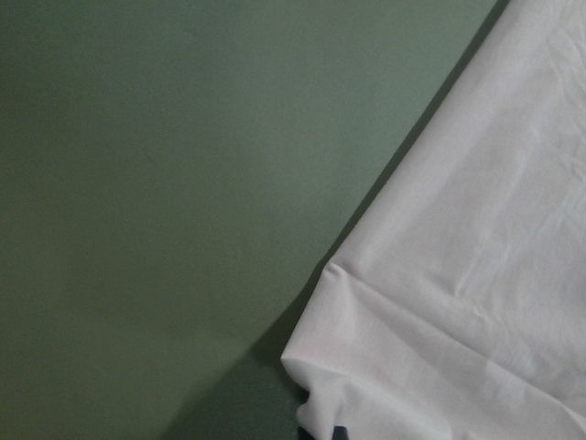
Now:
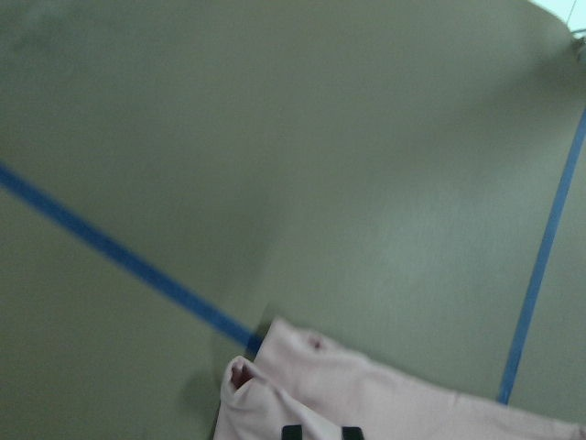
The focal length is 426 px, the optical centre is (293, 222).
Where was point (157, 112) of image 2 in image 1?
out of view
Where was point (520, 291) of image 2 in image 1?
out of view
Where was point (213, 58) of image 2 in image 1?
out of view
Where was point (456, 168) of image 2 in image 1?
out of view
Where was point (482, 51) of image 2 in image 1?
out of view
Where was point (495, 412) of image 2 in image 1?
out of view
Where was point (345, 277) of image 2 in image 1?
out of view
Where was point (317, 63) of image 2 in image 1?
out of view
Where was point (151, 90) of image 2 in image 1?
out of view
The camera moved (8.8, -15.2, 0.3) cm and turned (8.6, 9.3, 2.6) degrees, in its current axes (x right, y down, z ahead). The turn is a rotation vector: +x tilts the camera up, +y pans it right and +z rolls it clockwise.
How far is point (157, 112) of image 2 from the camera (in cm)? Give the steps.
In image 1: out of view, so can't triangulate
Depth ≈ 27.4 cm
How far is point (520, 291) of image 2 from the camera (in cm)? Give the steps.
In image 1: out of view, so can't triangulate
Depth ≈ 32.0 cm
